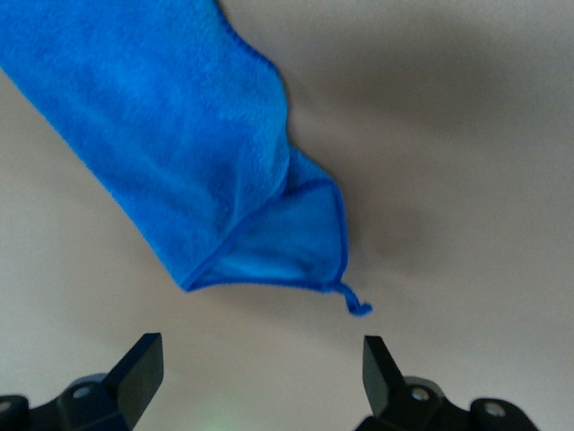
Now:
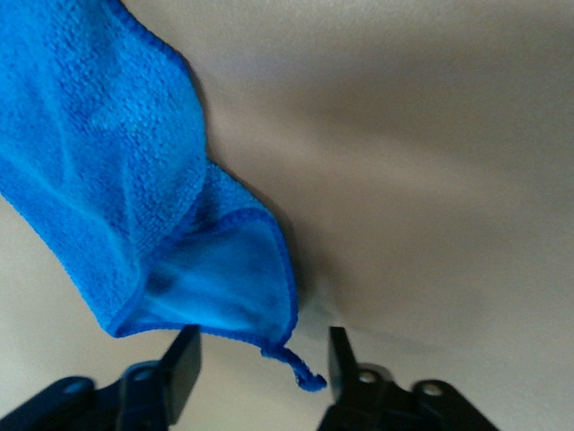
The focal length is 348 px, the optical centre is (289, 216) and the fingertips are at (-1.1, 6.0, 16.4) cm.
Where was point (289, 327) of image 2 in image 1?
[339, 270]
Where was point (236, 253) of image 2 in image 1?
[299, 215]
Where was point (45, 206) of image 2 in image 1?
[133, 182]
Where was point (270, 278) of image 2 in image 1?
[325, 234]
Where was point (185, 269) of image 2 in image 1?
[252, 231]
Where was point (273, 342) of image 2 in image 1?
[324, 283]
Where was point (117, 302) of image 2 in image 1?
[197, 259]
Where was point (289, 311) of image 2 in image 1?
[339, 258]
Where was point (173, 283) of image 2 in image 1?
[241, 243]
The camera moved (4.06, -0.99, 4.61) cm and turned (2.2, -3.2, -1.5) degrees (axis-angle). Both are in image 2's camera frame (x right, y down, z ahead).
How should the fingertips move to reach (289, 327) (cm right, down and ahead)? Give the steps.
Same point in image 1: (339, 270)
Lens distortion: small
Without the rotation = (339, 270) rotated by (-2.2, 3.2, 1.5) degrees = (358, 286)
Disparity in x = 358 - 289 = 69 px
Pixels from centre = 358 - 289 = 69 px
Depth = (focal length × move right - pixels from centre × move ahead) / disparity = (348 × 4.06 - 69 × 4.61) / 69 = (1412.88 - 318.09) / 69 = 1094.79 / 69 = 15.9 cm
Right of the camera = (x - centre x) × depth / focal length = (289 - 289) × 15.9 / 348 = 0.0 cm
Down from the camera = (y - centre y) × depth / focal length = (327 - 216) × 15.9 / 348 = 5.1 cm
From the fingertips = (right, down, depth) - fingertips = (0.0, 5.1, 15.9) - (-1.1, 6.0, 16.4) = (1.1, -0.9, -0.5) cm
Between the fingers? yes
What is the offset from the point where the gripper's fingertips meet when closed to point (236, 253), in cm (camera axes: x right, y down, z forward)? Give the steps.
Same point in image 1: (299, 215)
Lens distortion: small
Without the rotation = (299, 215) rotated by (-2.2, 3.2, 1.5) degrees = (318, 229)
Disparity in x = 318 - 236 = 82 px
Pixels from centre = 318 - 289 = 29 px
Depth = (focal length × move right - pixels from centre × move ahead) / disparity = (348 × 4.06 - 29 × 4.61) / 82 = (1412.88 - 133.69) / 82 = 1279.19 / 82 = 15.6 cm
Right of the camera = (x - centre x) × depth / focal length = (236 - 289) × 15.6 / 348 = -2.4 cm
Down from the camera = (y - centre y) × depth / focal length = (253 - 216) × 15.6 / 348 = 1.7 cm
From the fingertips = (right, down, depth) - fingertips = (-2.4, 1.7, 15.6) - (-1.1, 6.0, 16.4) = (-1.3, -4.3, -0.8) cm
Between the fingers? no
